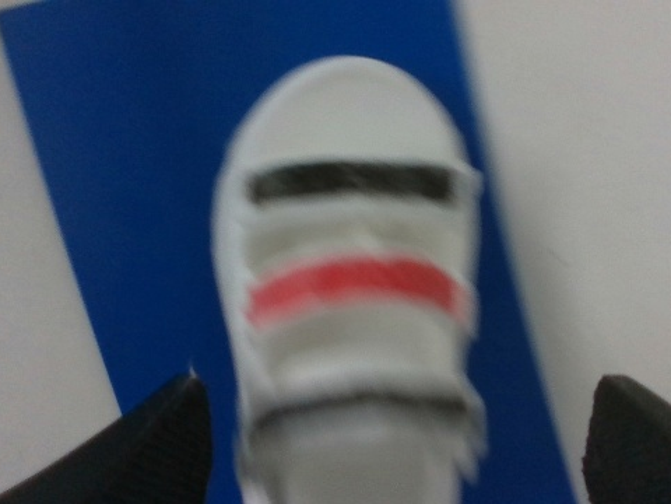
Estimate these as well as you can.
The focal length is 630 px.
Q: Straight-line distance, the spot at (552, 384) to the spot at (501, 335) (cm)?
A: 1.9 cm
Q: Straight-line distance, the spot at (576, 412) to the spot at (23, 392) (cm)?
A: 14.6 cm
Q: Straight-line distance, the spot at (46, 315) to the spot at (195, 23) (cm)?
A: 8.4 cm
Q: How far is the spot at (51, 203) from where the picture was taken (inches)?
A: 6.5 in
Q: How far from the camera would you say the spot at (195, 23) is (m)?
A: 0.167 m
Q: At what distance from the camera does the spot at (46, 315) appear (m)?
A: 0.166 m
